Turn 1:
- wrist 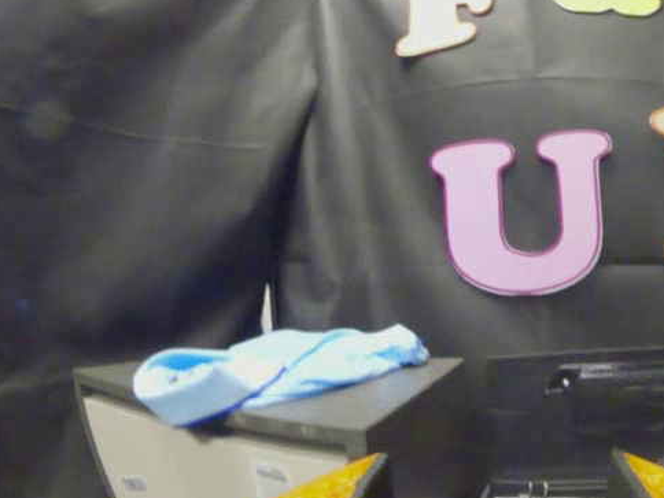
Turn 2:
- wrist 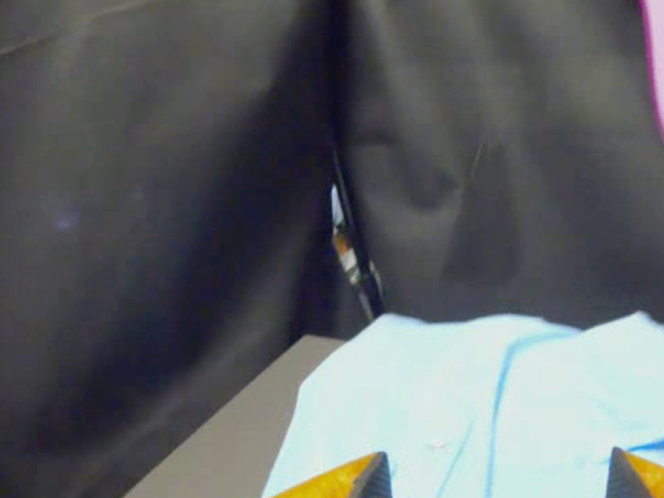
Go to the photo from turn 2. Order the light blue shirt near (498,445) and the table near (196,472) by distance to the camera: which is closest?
The light blue shirt is the nearer one.

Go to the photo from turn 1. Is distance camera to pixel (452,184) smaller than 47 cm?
no

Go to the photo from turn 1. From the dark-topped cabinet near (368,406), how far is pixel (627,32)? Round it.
Approximately 82 cm.

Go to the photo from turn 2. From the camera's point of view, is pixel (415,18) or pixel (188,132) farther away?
Looks like pixel (415,18).

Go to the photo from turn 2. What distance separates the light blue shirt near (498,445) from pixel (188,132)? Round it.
31 cm or so.

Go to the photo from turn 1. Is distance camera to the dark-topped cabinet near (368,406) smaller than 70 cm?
yes

